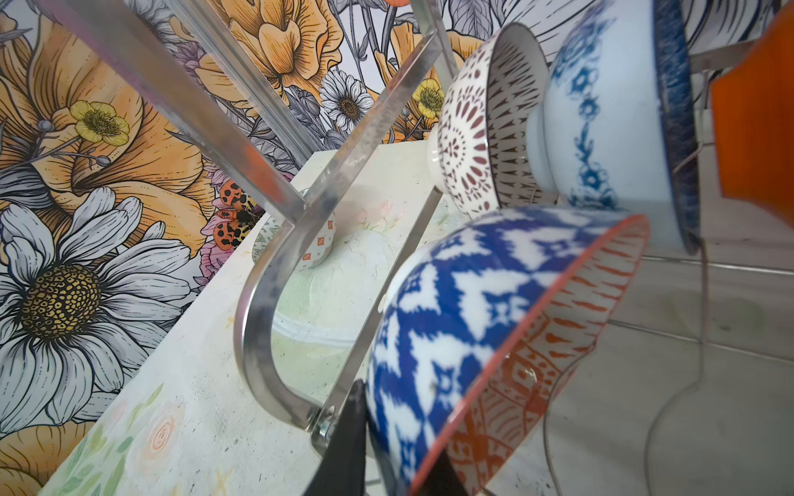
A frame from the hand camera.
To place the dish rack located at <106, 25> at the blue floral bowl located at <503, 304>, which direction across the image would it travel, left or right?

right

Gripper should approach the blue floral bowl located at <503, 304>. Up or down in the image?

up

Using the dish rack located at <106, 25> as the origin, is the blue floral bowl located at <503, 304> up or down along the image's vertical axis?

down

